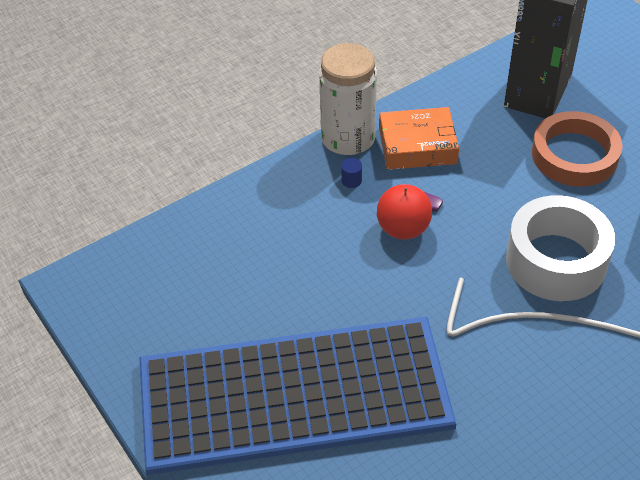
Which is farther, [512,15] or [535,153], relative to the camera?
[512,15]

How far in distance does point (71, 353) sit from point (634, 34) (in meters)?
0.843

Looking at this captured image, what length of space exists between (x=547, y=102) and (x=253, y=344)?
0.487 meters

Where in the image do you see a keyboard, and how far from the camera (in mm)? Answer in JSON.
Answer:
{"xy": [292, 395], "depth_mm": 1038}

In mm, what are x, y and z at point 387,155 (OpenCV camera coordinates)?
(79, -99, 1236)

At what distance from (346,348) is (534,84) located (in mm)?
428

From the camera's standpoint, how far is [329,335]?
1083 millimetres

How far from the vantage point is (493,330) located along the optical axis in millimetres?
1102

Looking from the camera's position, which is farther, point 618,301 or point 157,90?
point 157,90

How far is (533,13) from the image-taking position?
47.21 inches

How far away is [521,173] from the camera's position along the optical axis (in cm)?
124.6

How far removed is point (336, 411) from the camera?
3.362 ft

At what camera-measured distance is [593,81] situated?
1.347 m

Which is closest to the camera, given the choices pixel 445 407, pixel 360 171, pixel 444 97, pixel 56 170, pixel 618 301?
pixel 445 407

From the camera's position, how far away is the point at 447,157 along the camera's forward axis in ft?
4.093

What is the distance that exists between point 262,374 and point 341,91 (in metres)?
0.340

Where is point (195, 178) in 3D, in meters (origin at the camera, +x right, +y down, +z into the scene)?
(-0.276, -0.136, 2.332)

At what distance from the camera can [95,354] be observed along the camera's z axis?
43.10 inches
